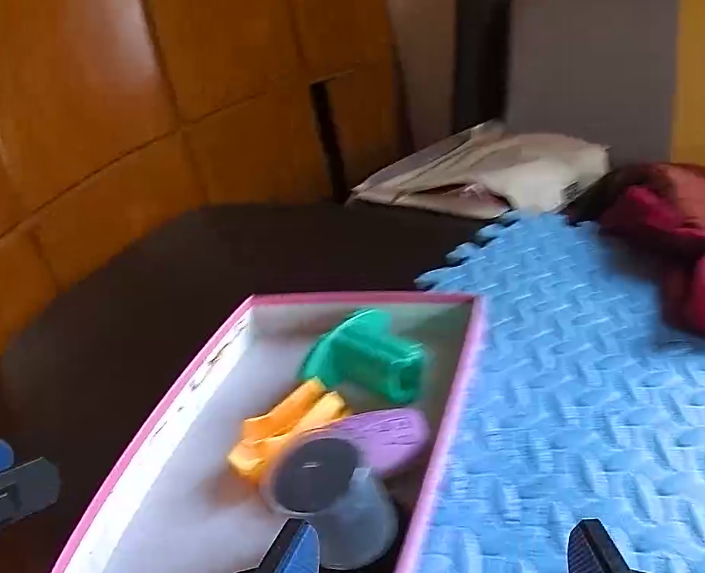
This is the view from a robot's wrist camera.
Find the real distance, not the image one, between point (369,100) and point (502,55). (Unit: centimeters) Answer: around 45.8 cm
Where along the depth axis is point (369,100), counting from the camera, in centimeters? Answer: around 137.6 cm
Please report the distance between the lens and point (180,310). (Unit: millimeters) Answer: around 538 mm
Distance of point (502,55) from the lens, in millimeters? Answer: around 1027 mm
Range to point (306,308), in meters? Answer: around 0.361 m
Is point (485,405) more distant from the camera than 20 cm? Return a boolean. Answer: true
